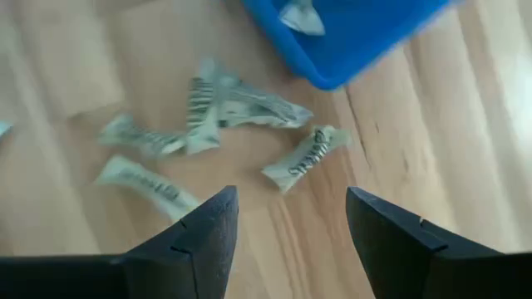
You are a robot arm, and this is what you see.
Which way would a fan aimed from the pale green packet near (327, 137) at the twisted packet near (158, 144) push the air, left or right as seen by the camera?
Answer:
left
Which side of the pale green packet near (327, 137) would I tap, right or left as seen in the image, to move it farther from the twisted packet near (158, 144)?
Answer:
left
